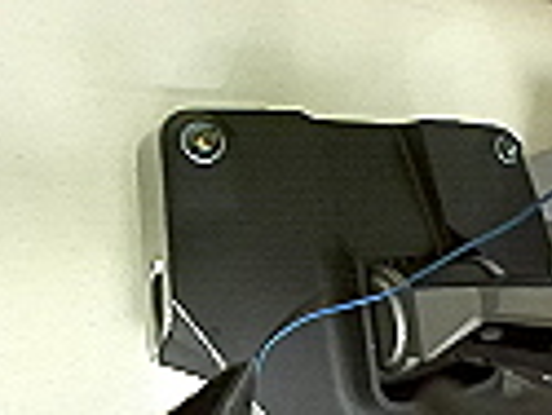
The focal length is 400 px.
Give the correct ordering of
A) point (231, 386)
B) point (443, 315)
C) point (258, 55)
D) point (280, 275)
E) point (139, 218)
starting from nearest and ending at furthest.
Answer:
1. point (231, 386)
2. point (443, 315)
3. point (280, 275)
4. point (139, 218)
5. point (258, 55)

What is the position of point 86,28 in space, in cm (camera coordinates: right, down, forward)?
(-35.8, -34.0, 79.2)

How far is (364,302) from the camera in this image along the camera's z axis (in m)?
0.46

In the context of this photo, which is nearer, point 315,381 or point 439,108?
point 315,381

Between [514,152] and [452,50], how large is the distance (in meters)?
0.54

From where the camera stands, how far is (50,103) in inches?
29.58

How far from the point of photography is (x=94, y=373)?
2.262 ft

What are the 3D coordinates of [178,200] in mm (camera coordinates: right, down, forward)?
(-117, -8, 497)

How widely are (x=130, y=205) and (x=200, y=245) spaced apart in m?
0.32

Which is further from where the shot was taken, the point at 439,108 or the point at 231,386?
the point at 439,108

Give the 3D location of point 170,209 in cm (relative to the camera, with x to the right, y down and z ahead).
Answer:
(-12.6, 0.3, 49.2)

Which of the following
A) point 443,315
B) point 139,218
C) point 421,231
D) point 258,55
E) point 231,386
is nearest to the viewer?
point 231,386

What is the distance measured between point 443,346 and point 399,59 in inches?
33.20

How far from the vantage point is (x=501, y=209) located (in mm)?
652

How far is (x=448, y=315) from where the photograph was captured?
0.39 meters

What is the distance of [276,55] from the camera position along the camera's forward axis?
0.92 metres

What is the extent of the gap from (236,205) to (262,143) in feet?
0.32

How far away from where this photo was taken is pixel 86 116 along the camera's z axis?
30.04 inches

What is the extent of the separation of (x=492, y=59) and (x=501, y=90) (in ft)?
0.33

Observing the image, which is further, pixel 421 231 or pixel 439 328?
pixel 421 231

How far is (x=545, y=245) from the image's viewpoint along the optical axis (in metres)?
0.67

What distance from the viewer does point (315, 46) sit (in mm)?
957

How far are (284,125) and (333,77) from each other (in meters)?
0.46
